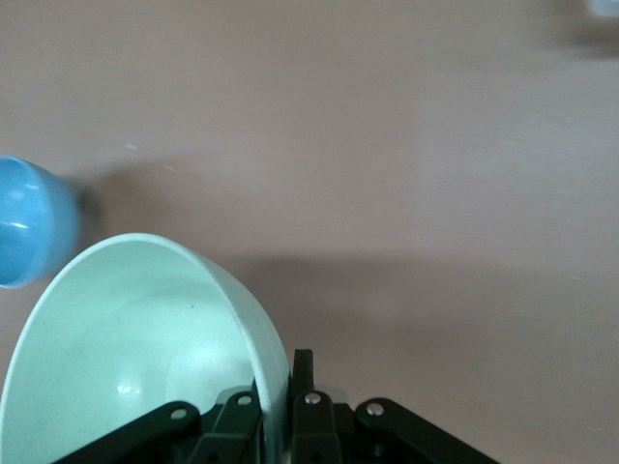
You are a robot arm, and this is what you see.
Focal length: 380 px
**Question:** Tell me the distance between the camera and the green bowl located at x=136, y=359.
**Answer:** It's about 18.9 cm away.

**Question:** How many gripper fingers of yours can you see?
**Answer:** I can see two gripper fingers.

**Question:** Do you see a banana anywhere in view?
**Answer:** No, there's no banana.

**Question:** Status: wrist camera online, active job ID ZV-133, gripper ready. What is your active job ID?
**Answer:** My active job ID is ZV-133.

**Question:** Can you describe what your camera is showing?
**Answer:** My black gripper is at the rim of a pale mint-green bowl, with a blue cup-like container to the left and a small part of a pale object in the top right corner, all over a plain light surface.

